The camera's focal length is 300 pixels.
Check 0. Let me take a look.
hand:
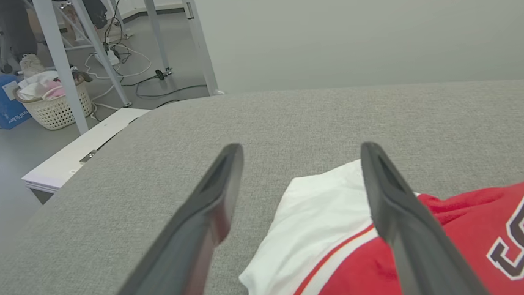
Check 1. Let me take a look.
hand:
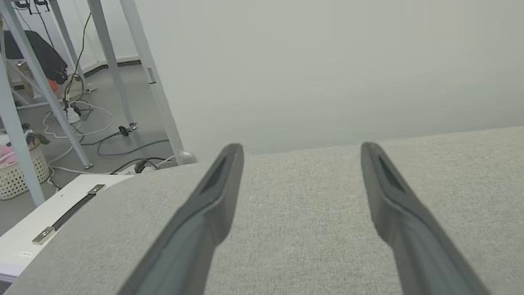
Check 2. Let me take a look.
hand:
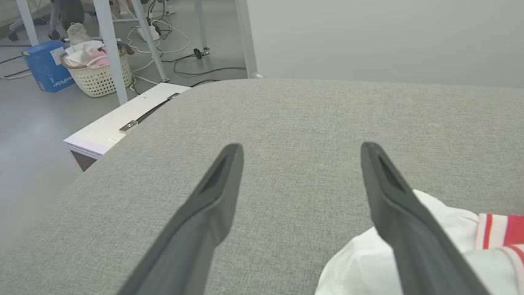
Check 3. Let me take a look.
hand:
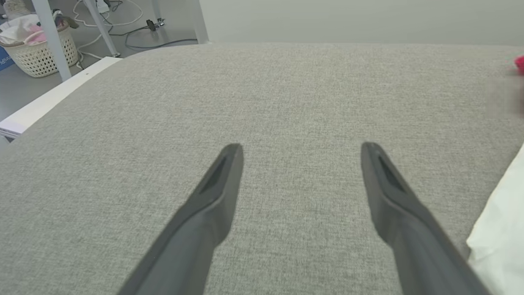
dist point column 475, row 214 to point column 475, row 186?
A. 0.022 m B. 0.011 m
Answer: A. 0.022 m
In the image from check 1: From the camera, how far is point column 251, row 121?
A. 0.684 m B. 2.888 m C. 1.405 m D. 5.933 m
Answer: A. 0.684 m
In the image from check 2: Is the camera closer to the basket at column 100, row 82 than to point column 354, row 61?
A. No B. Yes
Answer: A. No
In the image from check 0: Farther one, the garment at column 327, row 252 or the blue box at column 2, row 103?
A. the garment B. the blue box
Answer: B. the blue box
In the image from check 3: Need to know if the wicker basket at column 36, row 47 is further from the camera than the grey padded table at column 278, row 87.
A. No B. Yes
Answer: B. Yes
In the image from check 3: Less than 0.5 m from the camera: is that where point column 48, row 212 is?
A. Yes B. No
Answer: A. Yes
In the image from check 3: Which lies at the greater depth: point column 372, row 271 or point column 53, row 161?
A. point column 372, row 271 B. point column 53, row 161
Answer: B. point column 53, row 161
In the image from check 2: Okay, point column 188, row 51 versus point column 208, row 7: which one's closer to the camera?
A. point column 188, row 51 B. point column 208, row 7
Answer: A. point column 188, row 51
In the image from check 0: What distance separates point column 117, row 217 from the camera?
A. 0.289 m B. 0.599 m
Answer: A. 0.289 m
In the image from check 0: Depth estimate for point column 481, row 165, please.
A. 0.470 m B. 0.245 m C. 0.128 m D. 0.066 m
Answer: B. 0.245 m
